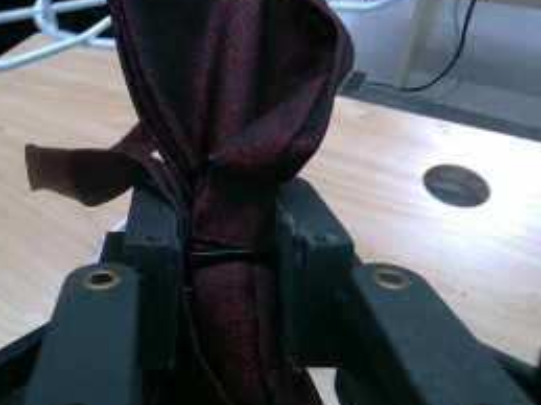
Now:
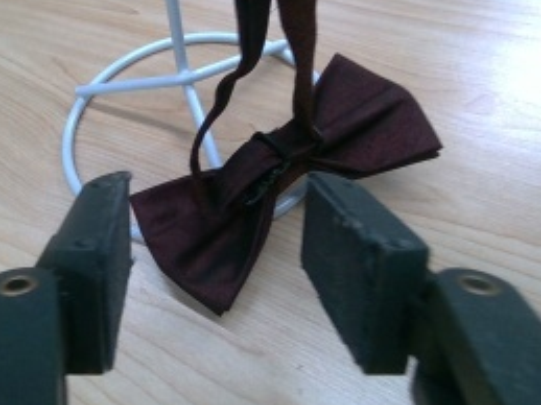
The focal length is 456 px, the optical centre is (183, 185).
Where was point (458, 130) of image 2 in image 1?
hidden
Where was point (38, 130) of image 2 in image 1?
[73, 265]
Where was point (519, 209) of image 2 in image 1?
hidden
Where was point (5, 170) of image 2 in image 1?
[50, 295]
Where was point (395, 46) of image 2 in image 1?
hidden
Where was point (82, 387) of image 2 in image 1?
out of view
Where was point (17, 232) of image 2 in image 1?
hidden
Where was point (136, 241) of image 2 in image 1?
hidden
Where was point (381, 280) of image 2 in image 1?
on the gripper
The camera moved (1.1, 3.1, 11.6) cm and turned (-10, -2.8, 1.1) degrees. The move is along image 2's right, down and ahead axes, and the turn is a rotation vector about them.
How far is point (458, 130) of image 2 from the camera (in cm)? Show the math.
Match in image 1: hidden, so can't triangulate
Estimated depth ≈ 20.6 cm
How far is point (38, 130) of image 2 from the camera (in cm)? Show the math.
Match in image 1: (73, 265)
Lens distortion: small
With the camera's turn undone = (73, 265) rotated by (10, 2.8, -1.1) degrees = (99, 186)
Disparity in x = 99 - 38 = 61 px
Pixels from centre = 99 - 183 = -84 px
Depth = (focal length * move right - pixels from centre * move ahead) / disparity = (456 * 1.1 - (-84) * 11.6) / 61 = (501.6 - (-974.4)) / 61 = 1476 / 61 = 24.2 cm
